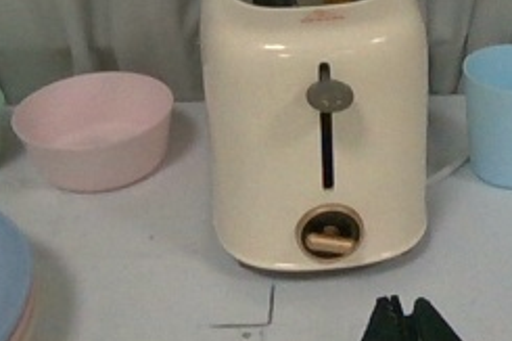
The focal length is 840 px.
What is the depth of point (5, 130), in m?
0.669
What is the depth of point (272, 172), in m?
0.460
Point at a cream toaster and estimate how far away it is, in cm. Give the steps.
Pixel: (312, 84)
Opposite edges: (205, 99), (425, 99)
Span in the image = 425 - 205 = 220 px
Actual span: about 12.3 cm
Depth = focal length * actual span / span in the image = 840 * 12.3 / 220 = 47.0 cm
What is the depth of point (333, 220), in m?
0.473
